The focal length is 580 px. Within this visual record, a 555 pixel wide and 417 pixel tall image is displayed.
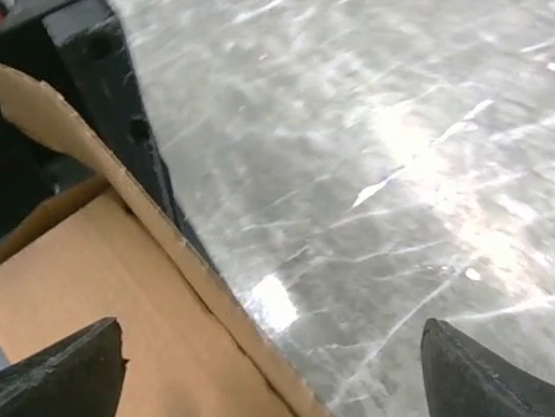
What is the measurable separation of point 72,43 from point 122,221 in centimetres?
5.6

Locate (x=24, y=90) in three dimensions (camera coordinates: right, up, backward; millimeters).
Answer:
(-75, 35, -177)

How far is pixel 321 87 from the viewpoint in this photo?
1.409ft

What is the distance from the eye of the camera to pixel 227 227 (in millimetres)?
419

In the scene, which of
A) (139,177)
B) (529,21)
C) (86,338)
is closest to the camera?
(86,338)

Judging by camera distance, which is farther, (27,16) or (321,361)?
(321,361)

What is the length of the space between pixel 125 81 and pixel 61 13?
27mm

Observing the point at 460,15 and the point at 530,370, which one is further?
the point at 460,15

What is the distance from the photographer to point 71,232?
0.19m

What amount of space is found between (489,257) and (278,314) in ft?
0.45

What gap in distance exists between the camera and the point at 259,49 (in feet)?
1.52

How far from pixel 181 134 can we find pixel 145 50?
99mm

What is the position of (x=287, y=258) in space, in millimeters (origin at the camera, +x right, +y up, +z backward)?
(7, -34, -392)

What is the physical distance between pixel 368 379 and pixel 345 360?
0.062 feet

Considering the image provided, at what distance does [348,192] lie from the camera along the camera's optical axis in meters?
0.39

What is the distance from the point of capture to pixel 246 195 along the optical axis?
0.42m

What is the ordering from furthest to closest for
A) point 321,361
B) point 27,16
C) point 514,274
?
point 321,361 → point 514,274 → point 27,16

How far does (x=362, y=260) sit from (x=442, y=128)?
100 millimetres

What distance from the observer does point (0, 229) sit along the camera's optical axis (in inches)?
9.62

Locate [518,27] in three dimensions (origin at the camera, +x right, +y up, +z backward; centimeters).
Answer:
(15.8, 11.8, -38.5)

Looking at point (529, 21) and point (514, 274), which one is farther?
point (529, 21)

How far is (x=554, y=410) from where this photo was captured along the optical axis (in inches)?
3.30

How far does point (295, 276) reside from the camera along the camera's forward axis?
0.39 m
